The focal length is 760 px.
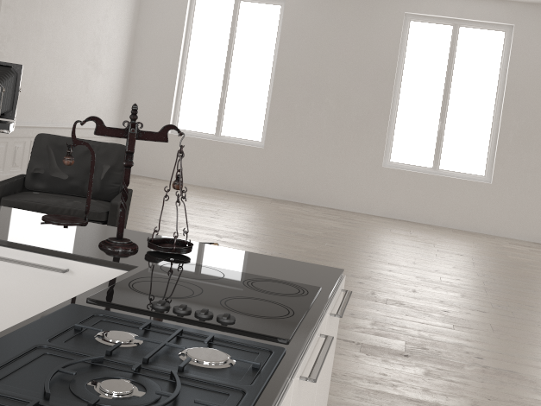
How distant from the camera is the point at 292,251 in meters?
8.23

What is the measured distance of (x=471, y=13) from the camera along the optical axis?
40.5 ft

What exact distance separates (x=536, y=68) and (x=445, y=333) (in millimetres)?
7780

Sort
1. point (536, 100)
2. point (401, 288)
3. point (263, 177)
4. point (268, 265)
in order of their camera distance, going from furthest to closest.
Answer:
point (263, 177) > point (536, 100) > point (401, 288) > point (268, 265)

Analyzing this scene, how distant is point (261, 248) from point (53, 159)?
8.49ft

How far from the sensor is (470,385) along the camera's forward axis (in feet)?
15.3

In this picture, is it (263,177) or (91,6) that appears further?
(263,177)

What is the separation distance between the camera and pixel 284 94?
42.8 feet

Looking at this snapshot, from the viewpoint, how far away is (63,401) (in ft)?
4.21

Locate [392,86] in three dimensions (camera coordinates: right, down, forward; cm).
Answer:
(205, -195, 1271)

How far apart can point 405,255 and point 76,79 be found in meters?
5.70

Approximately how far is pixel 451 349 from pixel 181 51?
924 centimetres

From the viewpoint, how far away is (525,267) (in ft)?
31.6

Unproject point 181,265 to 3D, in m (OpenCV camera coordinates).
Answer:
(-0.28, 0.19, 2.42)

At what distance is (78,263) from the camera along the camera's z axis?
2380mm

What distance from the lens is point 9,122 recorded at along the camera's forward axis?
6.50 m

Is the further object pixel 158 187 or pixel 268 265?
pixel 158 187

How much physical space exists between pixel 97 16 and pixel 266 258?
9932mm

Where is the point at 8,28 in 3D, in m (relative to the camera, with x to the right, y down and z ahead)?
(-3.30, -2.17, 9.35)

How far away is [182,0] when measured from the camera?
1324cm

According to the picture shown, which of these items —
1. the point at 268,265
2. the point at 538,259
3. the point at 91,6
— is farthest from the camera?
the point at 91,6

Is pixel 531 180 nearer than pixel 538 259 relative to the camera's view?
No

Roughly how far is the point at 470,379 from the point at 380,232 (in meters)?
6.10
